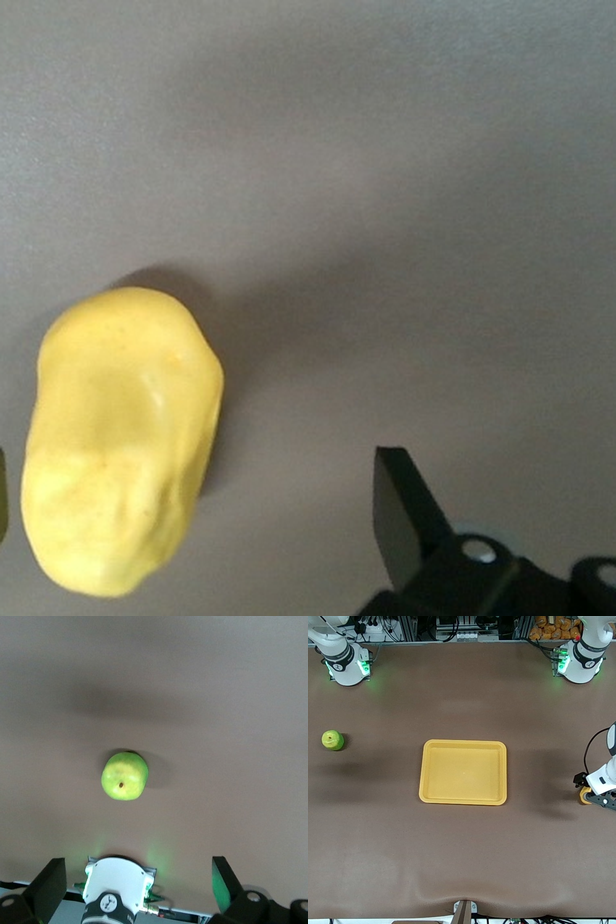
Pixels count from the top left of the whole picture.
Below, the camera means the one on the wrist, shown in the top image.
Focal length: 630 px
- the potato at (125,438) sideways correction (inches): left 0.8
